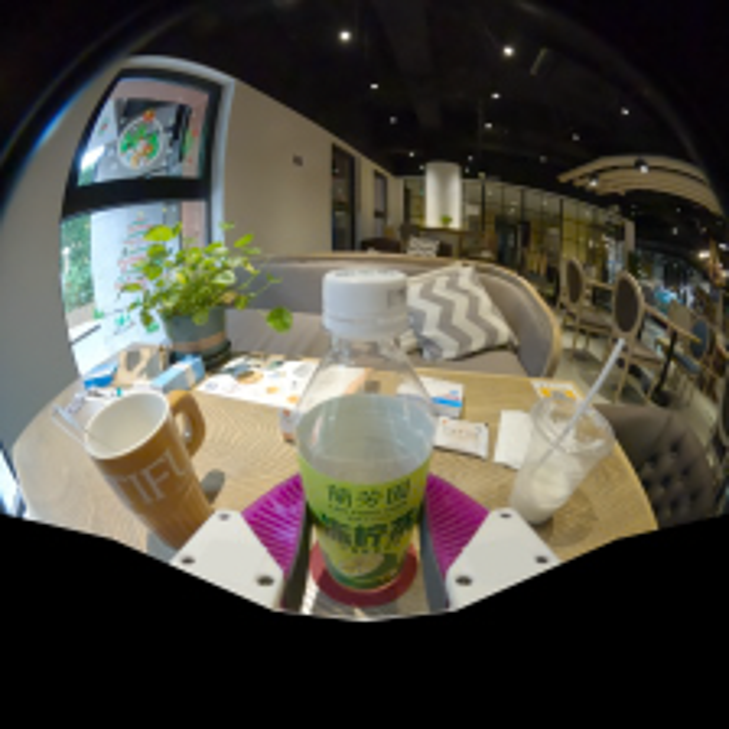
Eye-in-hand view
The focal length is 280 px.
Calculate the distance from the orange-brown mug @ column 148, row 463 to the patterned sofa @ column 473, row 310. Use millimetres. 1137 millimeters.
the orange-brown mug @ column 148, row 463 further from lens than the patterned sofa @ column 473, row 310
Return a boolean. False
Give me the direct distance from the wooden table @ column 245, row 434 to the potted green plant @ column 196, row 288. Use millimetres. 283 millimeters.
